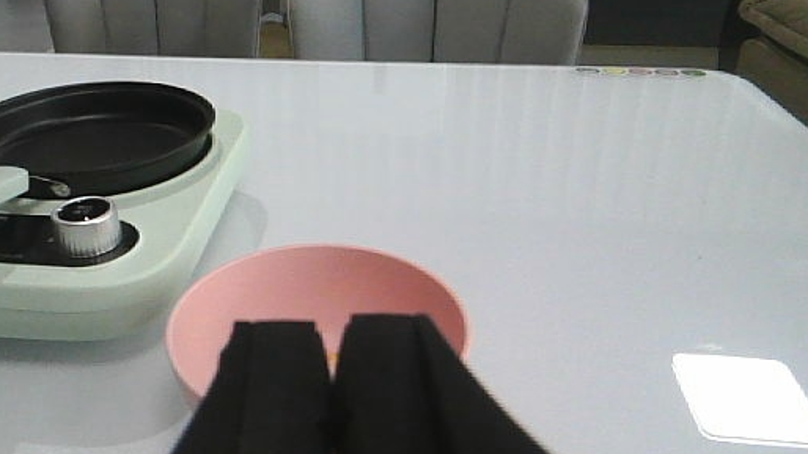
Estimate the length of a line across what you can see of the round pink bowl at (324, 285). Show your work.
True span ≈ 13.1 cm
Opposite edges: (165, 336), (447, 288)
Apparent span = √((447 - 165)² + (336 - 288)²) = 286 px
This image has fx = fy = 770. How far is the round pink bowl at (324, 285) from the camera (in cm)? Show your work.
Depth = focal length × true span / apparent span = 770 × 13.1 / 286 = 35.3 cm
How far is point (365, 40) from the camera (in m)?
1.343
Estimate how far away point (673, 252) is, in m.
0.504
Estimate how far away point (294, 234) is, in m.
0.528
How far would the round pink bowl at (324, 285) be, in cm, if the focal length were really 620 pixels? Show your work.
Depth = focal length × true span / apparent span = 620 × 13.1 / 286 = 28.4 cm
